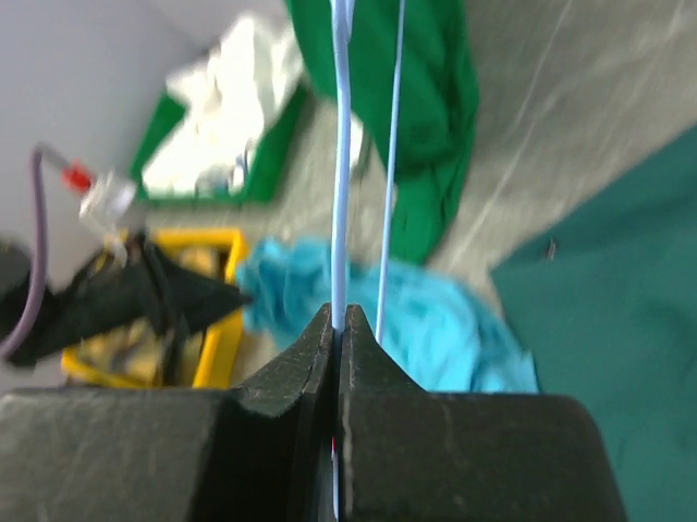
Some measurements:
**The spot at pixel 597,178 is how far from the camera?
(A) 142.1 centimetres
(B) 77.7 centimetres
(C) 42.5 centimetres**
C

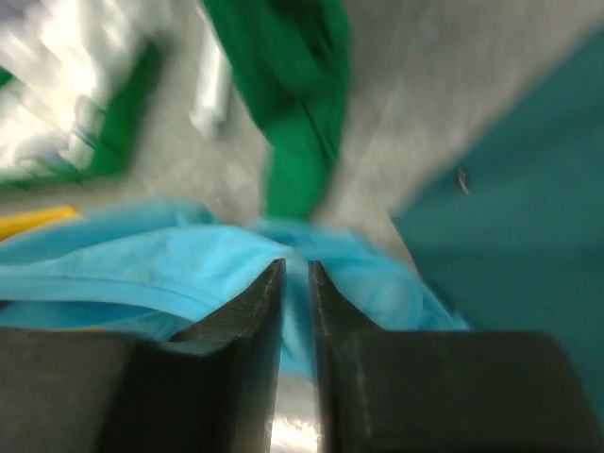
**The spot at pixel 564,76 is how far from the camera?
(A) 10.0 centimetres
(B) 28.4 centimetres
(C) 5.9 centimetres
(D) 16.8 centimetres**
B

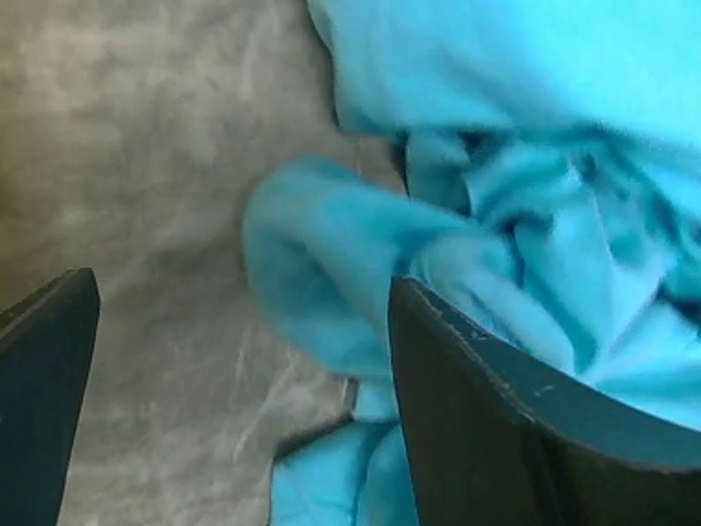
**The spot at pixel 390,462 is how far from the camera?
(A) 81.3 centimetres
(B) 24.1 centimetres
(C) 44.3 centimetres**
B

